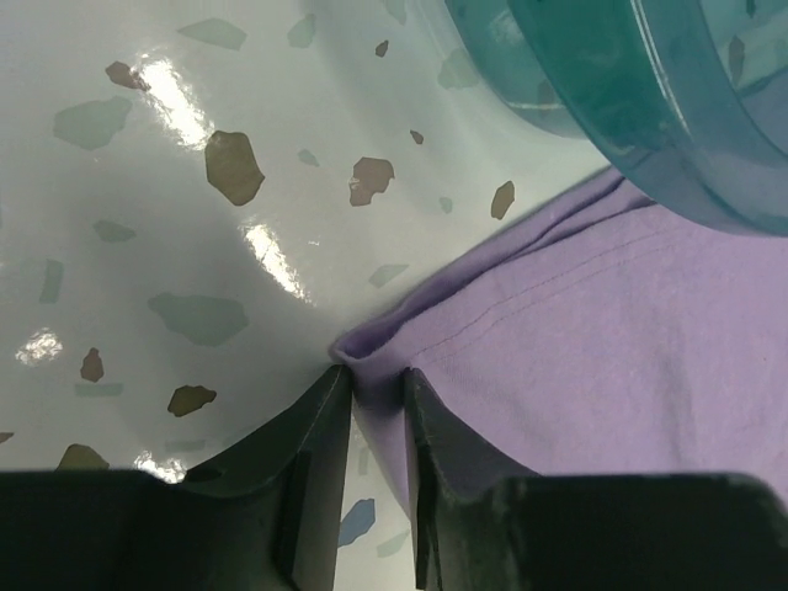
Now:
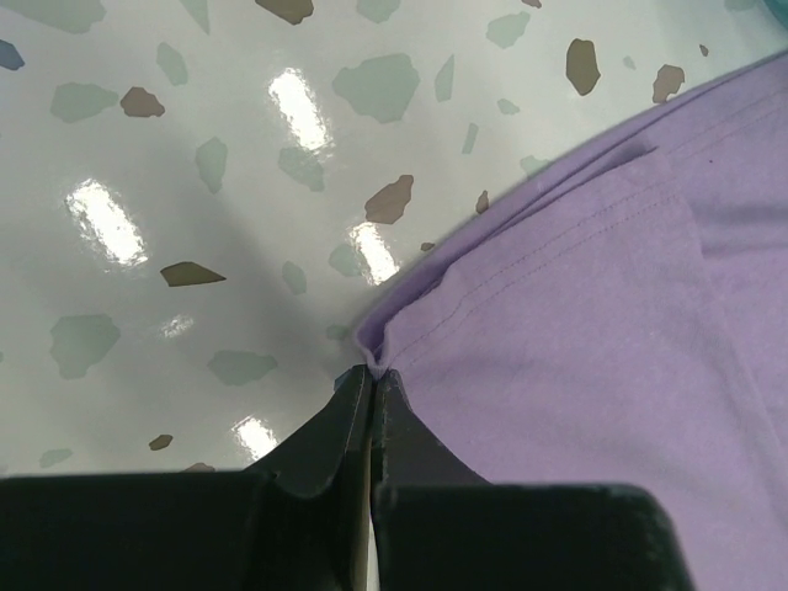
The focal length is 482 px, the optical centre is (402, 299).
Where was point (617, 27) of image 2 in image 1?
[283, 113]
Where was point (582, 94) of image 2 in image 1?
[239, 203]
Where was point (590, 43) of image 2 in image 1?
[242, 136]
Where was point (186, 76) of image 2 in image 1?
out of view
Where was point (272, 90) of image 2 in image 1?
out of view
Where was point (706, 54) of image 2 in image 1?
[421, 142]
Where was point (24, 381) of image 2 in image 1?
out of view
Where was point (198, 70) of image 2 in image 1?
out of view
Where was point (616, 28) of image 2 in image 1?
[281, 114]
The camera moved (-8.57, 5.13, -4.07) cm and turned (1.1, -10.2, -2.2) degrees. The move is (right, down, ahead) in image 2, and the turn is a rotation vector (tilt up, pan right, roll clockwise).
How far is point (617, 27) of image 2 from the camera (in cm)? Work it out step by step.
Match in image 1: (283, 113)
Lens distortion: small
Without the rotation = (283, 113) rotated by (-1.1, 10.2, 2.2) degrees = (378, 126)
Disparity in x = 378 - 617 = -239 px
Pixels from centre = 378 - 402 = -24 px
Depth = (focal length × move right - pixels from centre × move ahead) / disparity = (482 × (-8.57) - (-24) × (-4.07)) / (-239) = (-4130.74 - 97.68) / (-239) = -4228.42 / (-239) = 17.7 cm
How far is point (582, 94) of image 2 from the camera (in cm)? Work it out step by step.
Match in image 1: (239, 203)
Lens distortion: small
Without the rotation = (239, 203) rotated by (-1.1, 10.2, 2.2) degrees = (334, 212)
Disparity in x = 334 - 582 = -248 px
Pixels from centre = 334 - 402 = -68 px
Depth = (focal length × move right - pixels from centre × move ahead) / disparity = (482 × (-8.57) - (-68) × (-4.07)) / (-248) = (-4130.74 - 276.76) / (-248) = -4407.5 / (-248) = 17.8 cm
